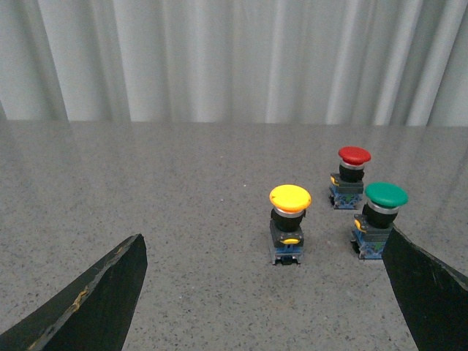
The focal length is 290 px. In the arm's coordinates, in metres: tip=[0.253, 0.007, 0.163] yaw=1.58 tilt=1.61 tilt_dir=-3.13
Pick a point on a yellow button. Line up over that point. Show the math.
Yellow button: pixel (289, 224)
Spot straight below the gripper: below the picture
Gap right in the picture ~ 0.046 m
Gap up in the picture ~ 0.144 m
Picture right, in the arm's axes = (cos(yaw), sin(yaw)) = (cos(1.58), sin(1.58)) = (-0.009, 1.000)
Picture up, in the arm's axes = (-sin(yaw), cos(yaw)) = (-1.000, -0.009)
Move = gap right * picture right + gap up * picture up = 0.046 * (-0.009, 1.000) + 0.144 * (-1.000, -0.009) = (-0.144, 0.045) m
Target = tip + move = (0.253, 0.007) + (-0.144, 0.045) = (0.109, 0.052) m
Distance to move = sqrt((-0.144)**2 + 0.045**2) = 0.151 m
Lined up to begin with (within 0.02 m)? 0.151 >= 0.02, so no
